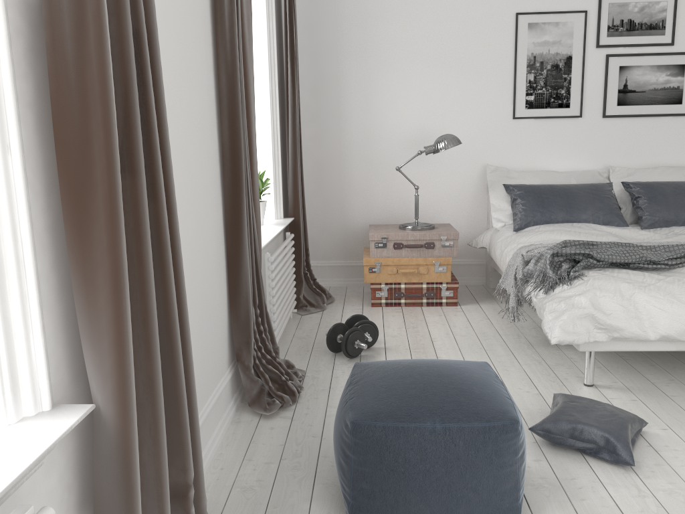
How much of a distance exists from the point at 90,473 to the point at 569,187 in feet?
12.9

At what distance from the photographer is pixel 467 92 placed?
188 inches

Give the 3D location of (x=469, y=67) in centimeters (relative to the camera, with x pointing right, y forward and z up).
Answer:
(101, 474, 151)

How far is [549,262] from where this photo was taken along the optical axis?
3.07 metres

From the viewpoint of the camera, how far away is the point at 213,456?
2300 millimetres

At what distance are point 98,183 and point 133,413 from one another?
458 millimetres

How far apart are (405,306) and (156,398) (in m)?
3.20

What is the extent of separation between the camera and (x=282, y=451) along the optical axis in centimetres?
234

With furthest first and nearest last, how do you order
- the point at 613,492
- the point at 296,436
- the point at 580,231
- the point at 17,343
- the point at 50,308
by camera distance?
the point at 580,231
the point at 296,436
the point at 613,492
the point at 50,308
the point at 17,343

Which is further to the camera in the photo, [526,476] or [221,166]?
[221,166]

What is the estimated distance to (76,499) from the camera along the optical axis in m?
1.29

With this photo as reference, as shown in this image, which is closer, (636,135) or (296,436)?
(296,436)

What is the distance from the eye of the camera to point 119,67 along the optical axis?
119 centimetres

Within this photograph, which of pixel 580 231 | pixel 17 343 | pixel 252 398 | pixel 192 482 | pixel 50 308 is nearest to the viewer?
pixel 17 343

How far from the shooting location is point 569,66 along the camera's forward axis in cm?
469

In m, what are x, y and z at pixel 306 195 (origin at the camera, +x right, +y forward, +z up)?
(-0.31, 4.98, 0.52)

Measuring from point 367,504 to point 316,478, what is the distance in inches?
15.3

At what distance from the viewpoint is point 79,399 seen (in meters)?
1.30

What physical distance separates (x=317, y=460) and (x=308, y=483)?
6.3 inches

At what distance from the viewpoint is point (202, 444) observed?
2.21 meters

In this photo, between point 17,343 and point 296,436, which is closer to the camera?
point 17,343

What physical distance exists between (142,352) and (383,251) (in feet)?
10.3

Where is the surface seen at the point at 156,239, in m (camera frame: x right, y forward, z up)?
(-0.42, 1.35, 0.04)
